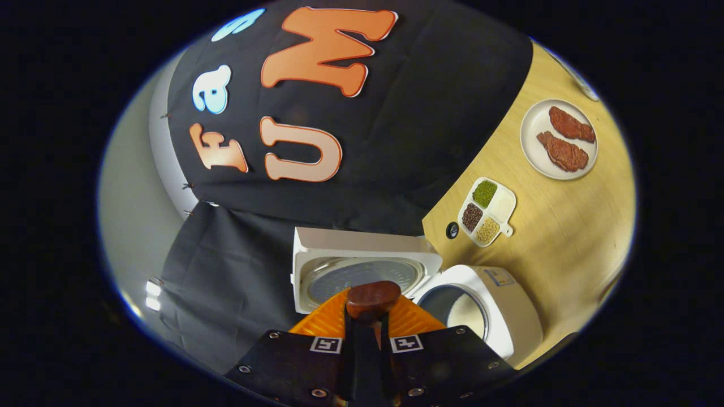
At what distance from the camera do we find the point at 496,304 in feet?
0.497

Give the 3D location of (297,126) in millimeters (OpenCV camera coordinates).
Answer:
(-209, -290, 499)

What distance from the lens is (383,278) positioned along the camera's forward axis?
26.3cm

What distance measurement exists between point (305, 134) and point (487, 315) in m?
0.664

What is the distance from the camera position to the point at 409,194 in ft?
2.421

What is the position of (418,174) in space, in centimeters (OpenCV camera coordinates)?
(20.5, -13.5, 64.1)

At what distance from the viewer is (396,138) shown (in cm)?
51.9

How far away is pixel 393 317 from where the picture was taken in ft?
0.300

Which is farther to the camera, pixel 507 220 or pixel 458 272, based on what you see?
pixel 507 220

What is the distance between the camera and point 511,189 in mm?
332

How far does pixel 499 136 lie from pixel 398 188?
450 millimetres

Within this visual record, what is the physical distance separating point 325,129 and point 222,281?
1.040m

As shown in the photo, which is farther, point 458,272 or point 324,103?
point 324,103

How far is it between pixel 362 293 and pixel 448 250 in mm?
534

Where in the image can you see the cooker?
(509,316)

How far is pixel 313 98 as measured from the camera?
415 mm

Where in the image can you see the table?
(565, 237)

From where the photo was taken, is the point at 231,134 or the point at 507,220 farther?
the point at 231,134

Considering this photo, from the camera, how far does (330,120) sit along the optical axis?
0.481 meters
